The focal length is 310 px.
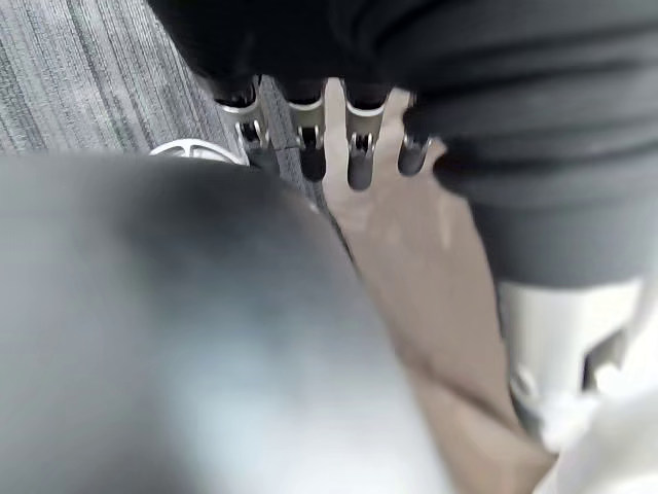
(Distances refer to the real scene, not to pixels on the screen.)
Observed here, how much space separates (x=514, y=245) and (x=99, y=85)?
2.240ft

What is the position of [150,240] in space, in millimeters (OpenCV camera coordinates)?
(-41, -4, 68)

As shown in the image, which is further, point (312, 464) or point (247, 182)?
point (247, 182)

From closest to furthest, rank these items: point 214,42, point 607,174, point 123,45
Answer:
point 607,174
point 214,42
point 123,45

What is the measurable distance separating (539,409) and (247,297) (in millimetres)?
84

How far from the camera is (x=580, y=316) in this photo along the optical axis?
0.06 metres

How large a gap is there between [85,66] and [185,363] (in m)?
0.67

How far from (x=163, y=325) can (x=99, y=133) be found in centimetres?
64.1

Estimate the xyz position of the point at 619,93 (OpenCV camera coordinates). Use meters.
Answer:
(0.040, -0.023, 0.043)

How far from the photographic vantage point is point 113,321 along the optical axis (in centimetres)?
6.0

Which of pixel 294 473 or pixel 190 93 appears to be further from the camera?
pixel 190 93

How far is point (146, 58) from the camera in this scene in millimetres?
519

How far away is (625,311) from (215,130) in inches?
24.67

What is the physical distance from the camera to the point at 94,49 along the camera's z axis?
498 mm

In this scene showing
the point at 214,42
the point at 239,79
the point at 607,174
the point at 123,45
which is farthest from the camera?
the point at 123,45

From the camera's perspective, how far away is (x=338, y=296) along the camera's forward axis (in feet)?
0.29

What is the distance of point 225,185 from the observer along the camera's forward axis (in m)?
0.08

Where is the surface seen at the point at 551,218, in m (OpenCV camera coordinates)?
(0.037, -0.007, 0.054)

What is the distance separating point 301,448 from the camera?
0.206ft

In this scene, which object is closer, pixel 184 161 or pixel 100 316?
pixel 100 316

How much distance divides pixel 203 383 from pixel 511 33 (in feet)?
0.25

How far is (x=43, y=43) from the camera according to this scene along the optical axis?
1.588 ft

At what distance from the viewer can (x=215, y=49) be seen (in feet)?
0.24
